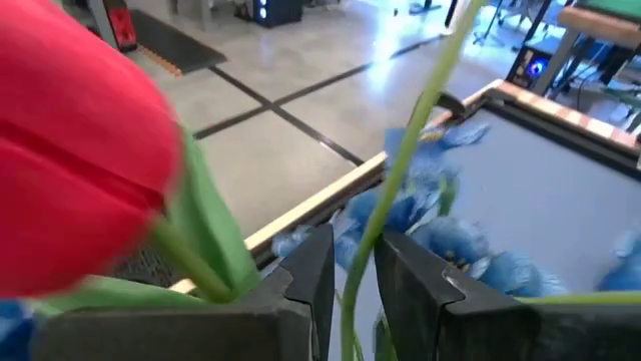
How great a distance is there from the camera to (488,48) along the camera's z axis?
3393 mm

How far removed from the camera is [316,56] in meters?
2.81

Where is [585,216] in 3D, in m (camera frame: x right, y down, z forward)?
(0.393, 0.049, 0.482)

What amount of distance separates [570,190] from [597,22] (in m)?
1.47

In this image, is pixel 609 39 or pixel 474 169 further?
pixel 609 39

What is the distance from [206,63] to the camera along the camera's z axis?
2466 millimetres

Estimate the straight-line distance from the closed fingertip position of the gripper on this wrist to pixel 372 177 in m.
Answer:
0.38

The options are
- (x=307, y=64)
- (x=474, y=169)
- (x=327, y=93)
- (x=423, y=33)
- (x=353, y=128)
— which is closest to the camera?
(x=474, y=169)

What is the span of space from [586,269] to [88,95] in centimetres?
53.1

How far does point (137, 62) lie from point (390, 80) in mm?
1920

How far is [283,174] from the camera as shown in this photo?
167.7 centimetres

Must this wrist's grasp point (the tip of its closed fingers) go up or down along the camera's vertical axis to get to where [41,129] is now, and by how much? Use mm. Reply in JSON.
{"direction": "up", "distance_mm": 30}

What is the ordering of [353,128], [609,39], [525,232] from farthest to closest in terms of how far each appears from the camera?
[353,128], [609,39], [525,232]

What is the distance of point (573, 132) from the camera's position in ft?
2.10

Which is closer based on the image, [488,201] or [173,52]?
[488,201]

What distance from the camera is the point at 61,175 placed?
0.07 m

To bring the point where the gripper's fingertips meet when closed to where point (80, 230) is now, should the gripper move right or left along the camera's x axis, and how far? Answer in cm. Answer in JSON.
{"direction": "left", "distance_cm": 6.2}

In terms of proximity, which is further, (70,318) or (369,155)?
(369,155)

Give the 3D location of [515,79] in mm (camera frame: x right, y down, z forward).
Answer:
(1407, -764, 2363)

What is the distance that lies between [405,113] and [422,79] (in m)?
0.62

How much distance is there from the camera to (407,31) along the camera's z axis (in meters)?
3.52

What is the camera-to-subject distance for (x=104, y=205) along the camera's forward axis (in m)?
0.07

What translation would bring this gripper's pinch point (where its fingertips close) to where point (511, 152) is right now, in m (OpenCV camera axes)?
(0.329, -0.075, 0.474)

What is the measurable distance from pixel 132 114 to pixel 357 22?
3.90 m

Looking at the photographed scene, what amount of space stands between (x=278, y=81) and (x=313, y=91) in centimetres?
28.3

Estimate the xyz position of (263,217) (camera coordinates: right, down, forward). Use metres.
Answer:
(-0.270, 0.150, 1.461)

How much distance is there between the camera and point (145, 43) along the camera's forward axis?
2.58m
